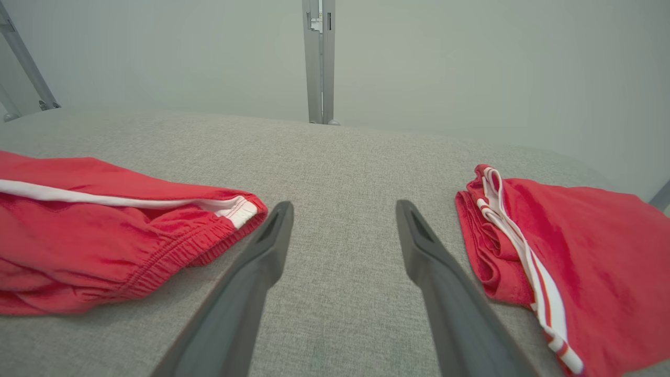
Tell me if the surface at (583, 114) is beyond 20 cm from the camera. Answer: yes
Which of the surface at (603, 121) and the folded garment at pixel (565, 251) is the camera farther from? Answer in a sentence. Answer: The surface at (603, 121) lies farther out.
Distance of the surface at (611, 51) from the lens in cm? Tell me briefly. Answer: About 52.0 cm.
